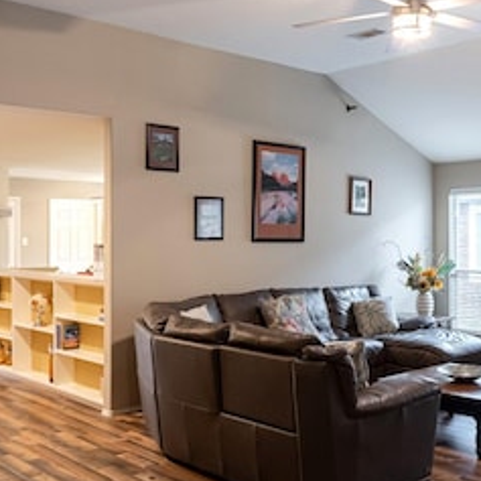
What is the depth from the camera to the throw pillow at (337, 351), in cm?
346.7
